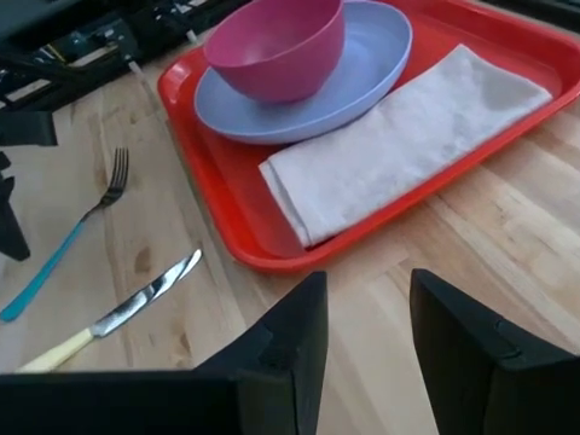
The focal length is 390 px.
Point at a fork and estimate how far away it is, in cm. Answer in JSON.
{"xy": [10, 313], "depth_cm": 36.4}
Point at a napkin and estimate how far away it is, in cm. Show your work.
Pixel: (337, 175)
Opposite edges: (280, 208), (511, 74)
Span in the image = √((511 − 280)² + (208 − 74)²) = 267 px
Physical span ≈ 23.1 cm
Depth = focal length × physical span / span in the image = 390 × 23.1 / 267 = 33.7 cm
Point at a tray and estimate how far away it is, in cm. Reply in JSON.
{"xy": [528, 48], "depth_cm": 38.0}
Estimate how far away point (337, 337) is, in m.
0.261
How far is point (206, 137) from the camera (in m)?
0.453
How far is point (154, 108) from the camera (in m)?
0.548
